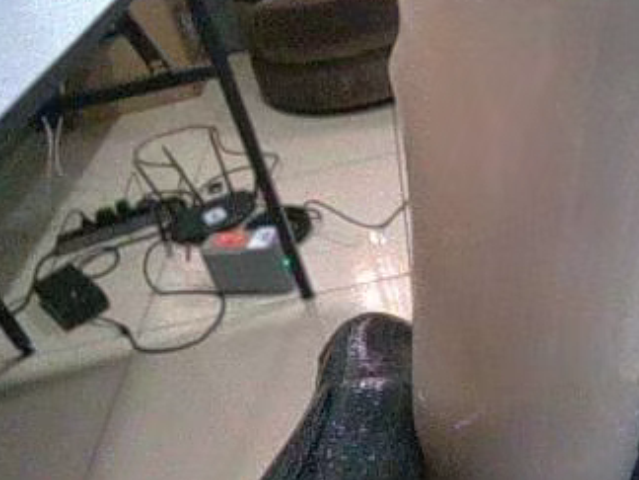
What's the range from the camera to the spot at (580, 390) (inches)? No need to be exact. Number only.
2
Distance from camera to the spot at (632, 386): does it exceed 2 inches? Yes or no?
yes
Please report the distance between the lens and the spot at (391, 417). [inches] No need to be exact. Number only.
3
